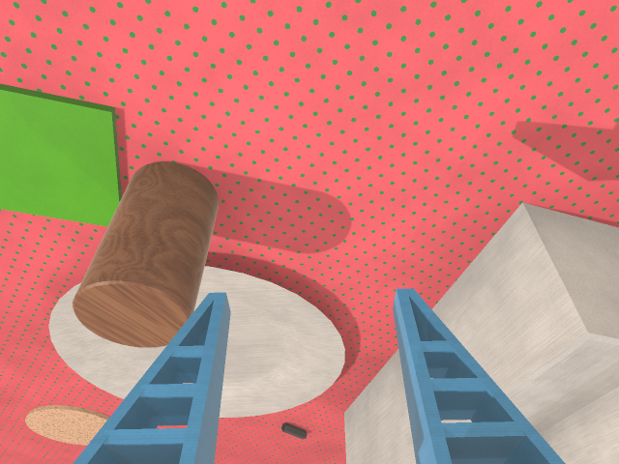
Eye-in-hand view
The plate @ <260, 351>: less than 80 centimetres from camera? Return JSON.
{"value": true}
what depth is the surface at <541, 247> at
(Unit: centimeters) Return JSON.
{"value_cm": 23.9}
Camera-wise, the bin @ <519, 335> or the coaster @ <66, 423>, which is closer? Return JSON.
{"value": "bin"}
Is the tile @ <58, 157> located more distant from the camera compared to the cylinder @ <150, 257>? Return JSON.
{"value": true}
